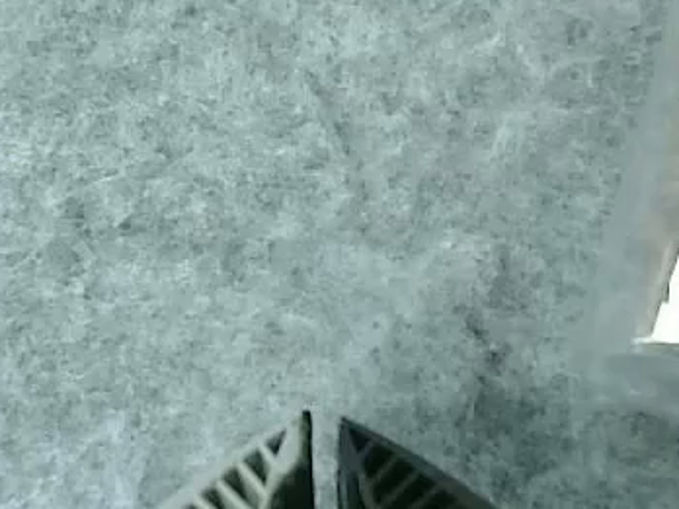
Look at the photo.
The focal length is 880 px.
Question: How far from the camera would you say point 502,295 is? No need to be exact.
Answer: 14 centimetres

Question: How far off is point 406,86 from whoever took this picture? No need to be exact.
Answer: 16 centimetres

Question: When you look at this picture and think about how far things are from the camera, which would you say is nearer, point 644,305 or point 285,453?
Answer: point 285,453

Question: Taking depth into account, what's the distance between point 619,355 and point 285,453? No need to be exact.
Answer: 6 centimetres

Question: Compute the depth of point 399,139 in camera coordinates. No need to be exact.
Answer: 16 centimetres

